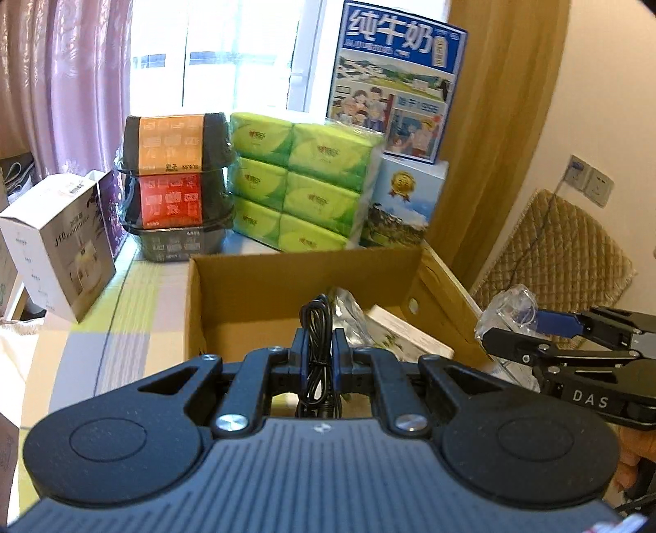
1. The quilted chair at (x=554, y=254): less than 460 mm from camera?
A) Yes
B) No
B)
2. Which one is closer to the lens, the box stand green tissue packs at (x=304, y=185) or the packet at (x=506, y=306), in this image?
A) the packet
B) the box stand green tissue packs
A)
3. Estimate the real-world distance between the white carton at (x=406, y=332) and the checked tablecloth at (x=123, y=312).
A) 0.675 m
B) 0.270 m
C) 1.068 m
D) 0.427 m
D)
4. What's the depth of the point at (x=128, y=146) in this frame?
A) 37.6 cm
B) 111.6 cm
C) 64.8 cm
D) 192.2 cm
A)
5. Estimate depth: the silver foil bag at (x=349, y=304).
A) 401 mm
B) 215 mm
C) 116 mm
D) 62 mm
A)
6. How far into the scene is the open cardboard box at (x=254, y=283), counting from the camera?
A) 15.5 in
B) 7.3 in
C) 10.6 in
A)
